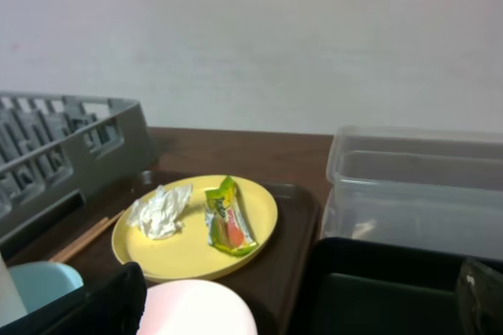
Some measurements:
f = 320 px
Under 26 centimeters from my fingertips to the tub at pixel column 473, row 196?
Answer: no
fingertips to the wrapper under 10 centimeters?
Answer: no
Which direction along each gripper axis, and how far, to get the fingertips on the white bowl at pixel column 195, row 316? Use cm.
Answer: The move is 7.9 centimeters to the left, 13.6 centimeters down and 10.8 centimeters forward.
How far are the gripper fingertips from the plate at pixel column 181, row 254? Use cm.
Answer: 27.9 centimeters, roughly.
